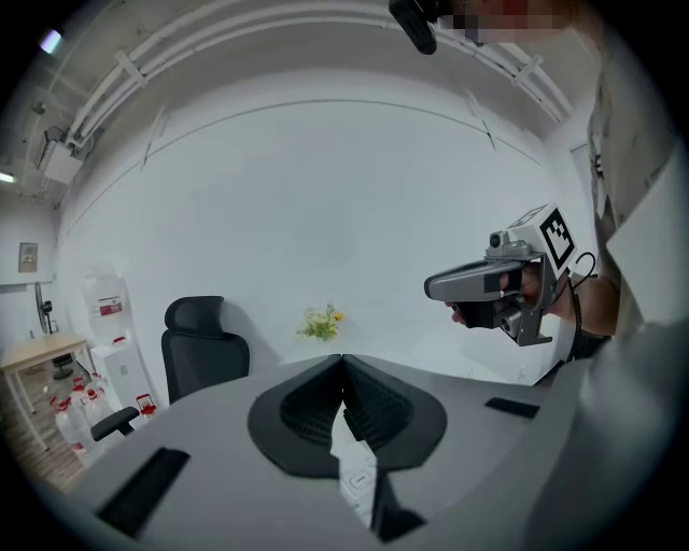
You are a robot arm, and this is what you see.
Q: What's the depth of pixel (x=209, y=306) in this frame in cm? Number only.
A: 54.4
Q: How far from pixel (x=243, y=324) is pixel (x=466, y=334) in cm? Number only.
A: 108.6
Q: What's the distance to pixel (x=243, y=324) from the camera position in cm? Number only.
A: 64.0
Q: Depth reading at pixel (x=243, y=316) in cm? Number only.
A: 64.0
Q: At what distance from the camera does pixel (x=202, y=220) appear in cm? Number only.
A: 61.0
Q: Give me the depth of pixel (x=439, y=263). [cm] Number only.
A: 68.6
Q: Pixel (x=365, y=264) to pixel (x=439, y=263), how far in cm? Number only.
A: 35.4
Q: Straight-line distance, pixel (x=209, y=306) to pixel (x=202, y=220) in cm? Number only.
A: 41.6
